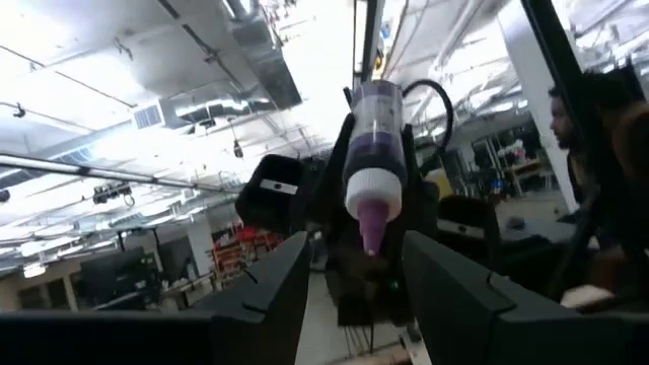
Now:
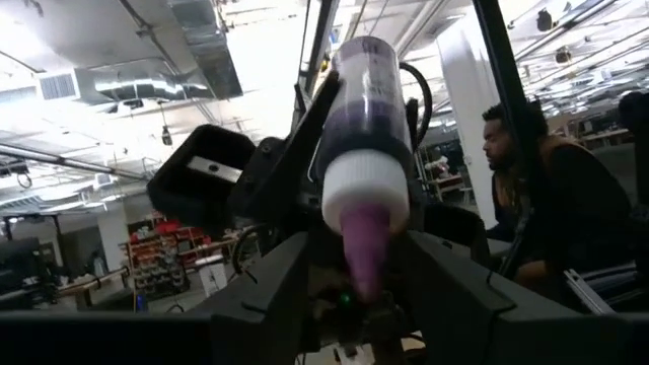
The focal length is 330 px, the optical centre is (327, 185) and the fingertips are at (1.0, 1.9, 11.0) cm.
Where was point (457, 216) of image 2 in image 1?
[468, 205]
